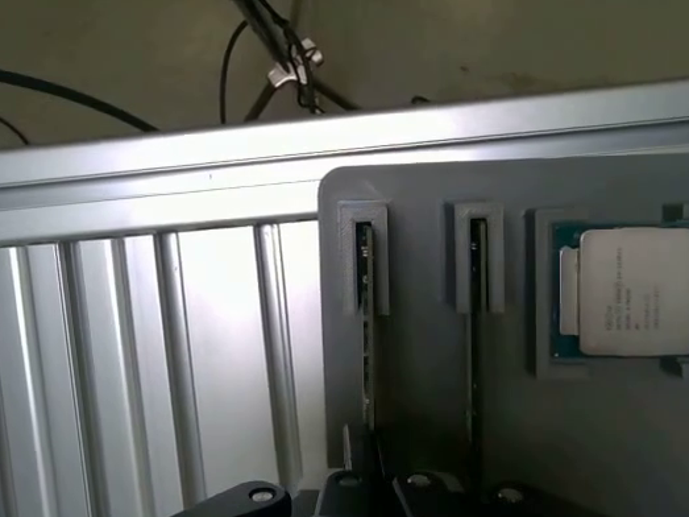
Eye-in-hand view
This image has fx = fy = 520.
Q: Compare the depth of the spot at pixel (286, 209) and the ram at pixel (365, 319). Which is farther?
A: For the spot at pixel (286, 209) versus the ram at pixel (365, 319), the deeper object is the spot at pixel (286, 209).
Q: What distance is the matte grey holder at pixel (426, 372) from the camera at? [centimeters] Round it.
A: Seen from the camera, the matte grey holder at pixel (426, 372) lies at a depth of 19 cm.
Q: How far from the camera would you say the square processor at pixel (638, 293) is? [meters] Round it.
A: Looking through the camera, the square processor at pixel (638, 293) is about 0.17 m away.
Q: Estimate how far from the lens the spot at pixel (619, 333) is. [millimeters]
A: Measured from the camera, the spot at pixel (619, 333) is 172 mm away.
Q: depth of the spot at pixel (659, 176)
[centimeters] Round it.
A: Relative to the camera, the spot at pixel (659, 176) sits at a depth of 18 cm.
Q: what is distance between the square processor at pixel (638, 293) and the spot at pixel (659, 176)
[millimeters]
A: The square processor at pixel (638, 293) and the spot at pixel (659, 176) sit about 42 mm from each other.
